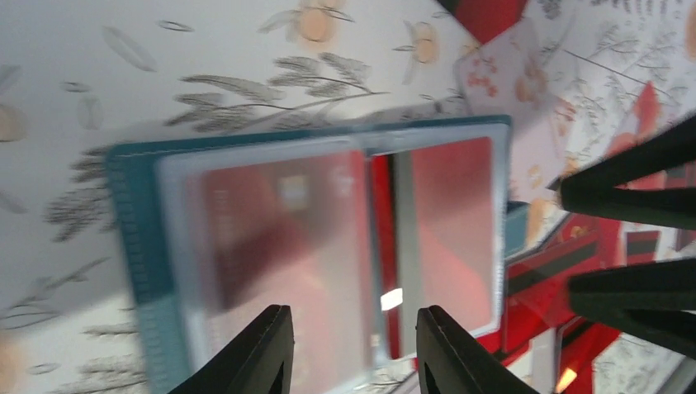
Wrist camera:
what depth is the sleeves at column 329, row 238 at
0.123 meters

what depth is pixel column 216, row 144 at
0.109 meters

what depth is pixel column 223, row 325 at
0.113 meters

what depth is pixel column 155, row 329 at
0.109 meters

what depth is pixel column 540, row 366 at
0.224 meters

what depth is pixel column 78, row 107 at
0.091 meters

